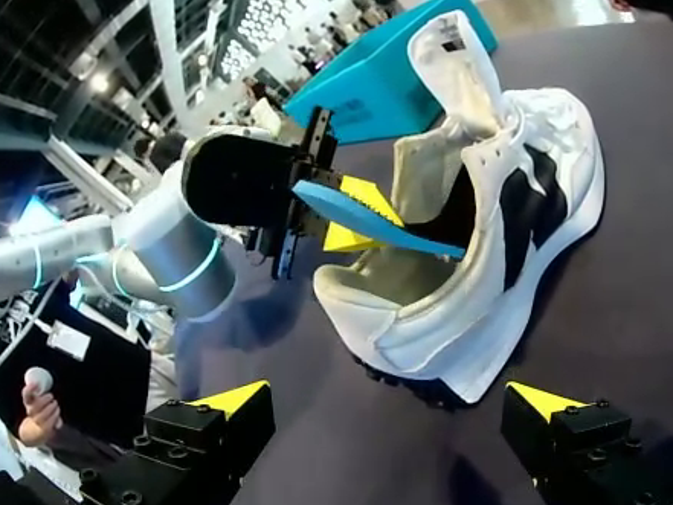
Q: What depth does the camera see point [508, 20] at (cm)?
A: approximately 255.6 cm
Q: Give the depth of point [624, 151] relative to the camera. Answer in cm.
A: approximately 18.4 cm
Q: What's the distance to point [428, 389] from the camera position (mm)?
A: approximately 213 mm
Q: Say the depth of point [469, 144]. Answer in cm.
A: approximately 20.3 cm
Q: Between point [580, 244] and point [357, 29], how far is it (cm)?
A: approximately 638.4 cm
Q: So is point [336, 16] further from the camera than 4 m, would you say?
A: yes
